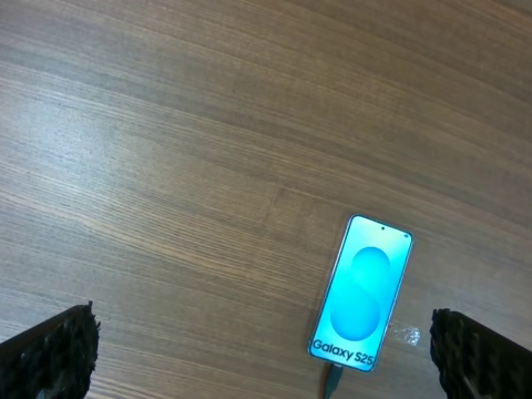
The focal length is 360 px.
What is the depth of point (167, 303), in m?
0.34
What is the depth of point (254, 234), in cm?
35.4
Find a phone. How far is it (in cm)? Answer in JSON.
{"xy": [375, 249], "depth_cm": 36.2}
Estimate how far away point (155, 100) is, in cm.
34.8
